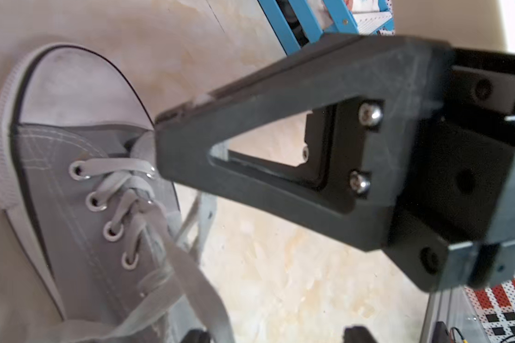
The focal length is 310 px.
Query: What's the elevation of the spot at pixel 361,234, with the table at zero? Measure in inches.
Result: 5.9 in.
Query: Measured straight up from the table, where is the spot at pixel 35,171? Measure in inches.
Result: 1.3 in.
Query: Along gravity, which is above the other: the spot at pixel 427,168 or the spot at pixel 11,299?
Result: The spot at pixel 427,168.
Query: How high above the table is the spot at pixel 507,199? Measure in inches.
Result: 7.6 in.
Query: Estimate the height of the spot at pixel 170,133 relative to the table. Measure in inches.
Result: 5.1 in.
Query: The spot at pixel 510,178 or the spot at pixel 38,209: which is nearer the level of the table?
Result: The spot at pixel 38,209.
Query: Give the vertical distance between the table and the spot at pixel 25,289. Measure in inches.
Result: 0.0 in.
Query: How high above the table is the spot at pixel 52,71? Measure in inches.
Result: 1.4 in.
